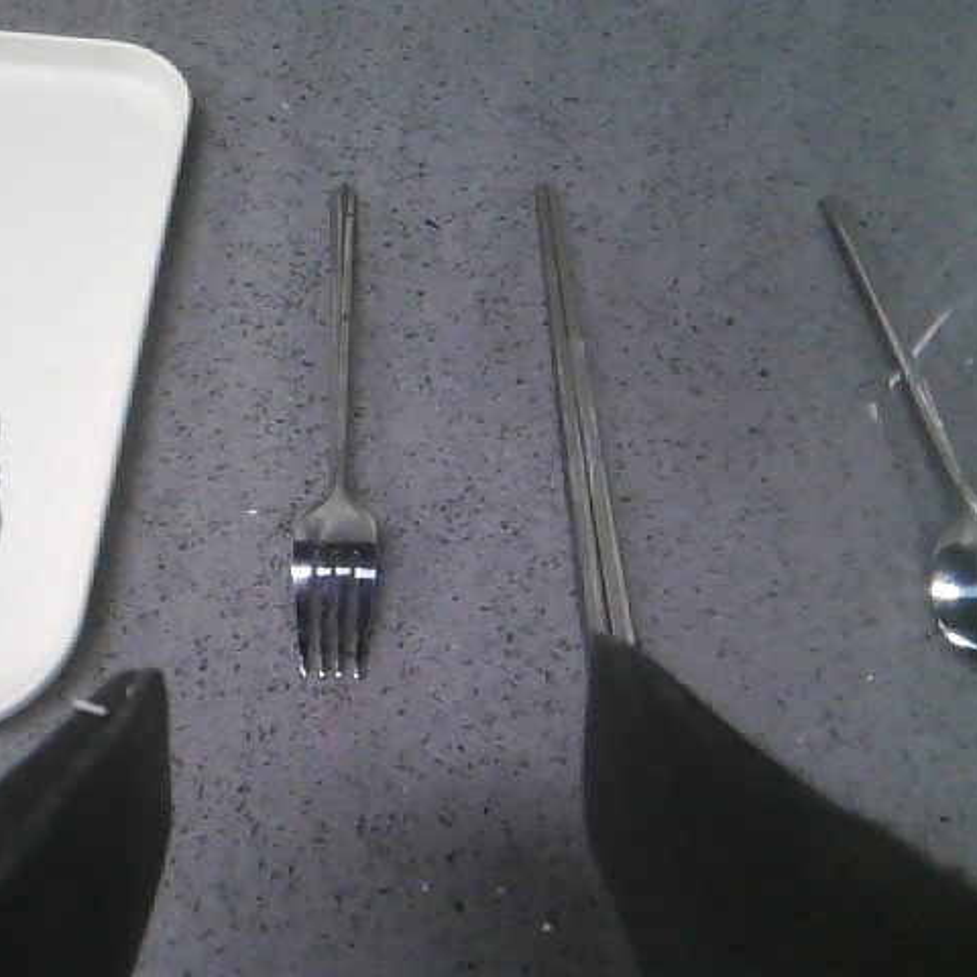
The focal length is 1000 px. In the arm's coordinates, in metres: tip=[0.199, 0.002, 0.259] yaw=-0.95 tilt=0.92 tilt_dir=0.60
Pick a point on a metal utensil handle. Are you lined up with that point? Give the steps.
Metal utensil handle: at (833, 208)
Spot straight below the gripper: (379, 932)
Offset right in the picture ≈ 0.174 m
Offset up in the picture ≈ 0.243 m
Picture right, in the arm's axes = (cos(yaw), sin(yaw)) = (cos(-0.95), sin(-0.95)) = (0.582, -0.813)
Picture up, in the arm's axes = (-sin(yaw), cos(yaw)) = (0.813, 0.582)
Move = offset right × picture right + offset up × picture up = 0.174 × (0.582, -0.813) + 0.243 × (0.813, 0.582) = (0.299, 0.000) m
Goal = tip + move = (0.199, 0.002) + (0.299, 0.000) = (0.498, 0.002) m
Length of the move = √(0.299² + 0.000²) = 0.299 m
Lined up (within 0.02 m)? 0.299 ≥ 0.02, so no
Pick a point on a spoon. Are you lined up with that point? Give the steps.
Spoon: at (973, 585)
Spot straight below the gripper: (379, 932)
Offset right in the picture ≈ 0.174 m
Offset up in the picture ≈ 0.090 m
Picture right, in the arm's axes = (cos(yaw), sin(yaw)) = (cos(-0.95), sin(-0.95)) = (0.582, -0.813)
Picture up, in the arm's axes = (-sin(yaw), cos(yaw)) = (0.813, 0.582)
Move = offset right × picture right + offset up × picture up = 0.174 × (0.582, -0.813) + 0.090 × (0.813, 0.582) = (0.174, -0.089) m
Goal = tip + move = (0.199, 0.002) + (0.174, -0.089) = (0.373, -0.087) m
Length of the move = √(0.174² + (-0.089)²) = 0.195 m
Lined up (within 0.02 m)? 0.195 ≥ 0.02, so no
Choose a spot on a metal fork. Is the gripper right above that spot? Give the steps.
Metal fork: at (336, 540)
Spot straight below the gripper: (379, 932)
Offset right in the picture ≈ -0.011 m
Offset up in the picture ≈ 0.104 m
Picture right, in the arm's axes = (cos(yaw), sin(yaw)) = (cos(-0.95), sin(-0.95)) = (0.582, -0.813)
Picture up, in the arm's axes = (-sin(yaw), cos(yaw)) = (0.813, 0.582)
Move = offset right × picture right + offset up × picture up = -0.011 × (0.582, -0.813) + 0.104 × (0.813, 0.582) = (0.078, 0.069) m
Goal = tip + move = (0.199, 0.002) + (0.078, 0.069) = (0.277, 0.071) m
Length of the move = √(0.078² + 0.069²) = 0.104 m
Lined up (within 0.02 m)? 0.104 ≥ 0.02, so no
